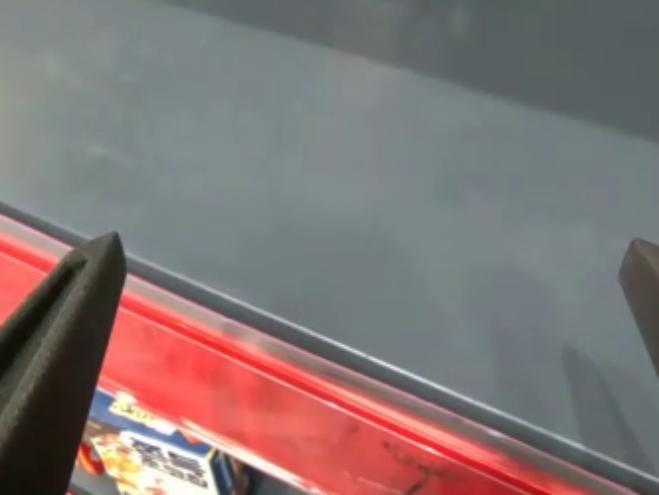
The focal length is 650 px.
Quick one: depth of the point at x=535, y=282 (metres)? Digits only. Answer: 0.222
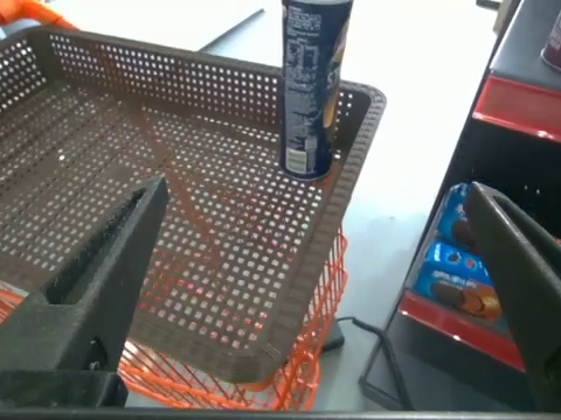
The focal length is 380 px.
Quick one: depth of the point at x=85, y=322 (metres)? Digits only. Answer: 0.076
